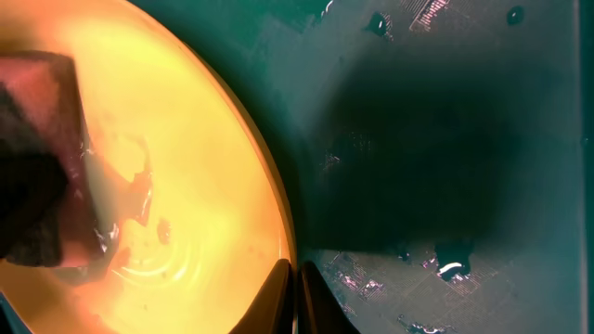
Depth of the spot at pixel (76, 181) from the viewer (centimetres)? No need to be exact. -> Around 14 centimetres.
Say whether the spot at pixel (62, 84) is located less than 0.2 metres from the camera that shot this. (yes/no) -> Yes.
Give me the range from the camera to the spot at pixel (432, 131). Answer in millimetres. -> It's 88 millimetres away.
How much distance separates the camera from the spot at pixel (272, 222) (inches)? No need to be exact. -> Maybe 4 inches.
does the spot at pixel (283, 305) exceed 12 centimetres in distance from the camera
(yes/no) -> No.
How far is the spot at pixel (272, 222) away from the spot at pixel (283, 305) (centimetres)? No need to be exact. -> Somewhere around 5 centimetres.
